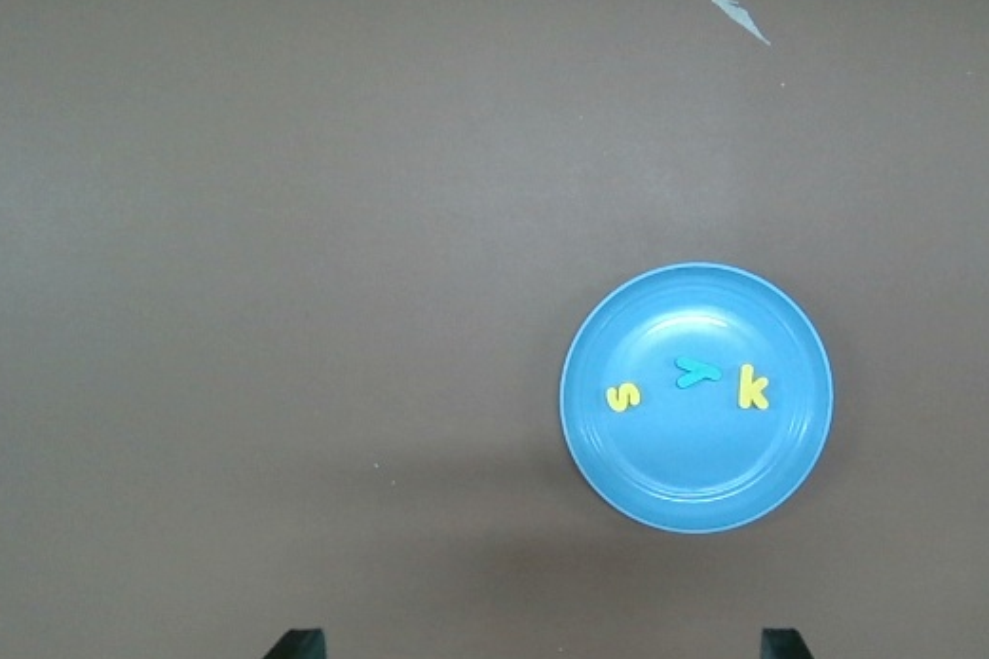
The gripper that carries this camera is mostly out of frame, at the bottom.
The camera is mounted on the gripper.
What distance lies between the blue plate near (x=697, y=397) and the tips of the gripper? [centimeters]
Answer:
39.8 cm
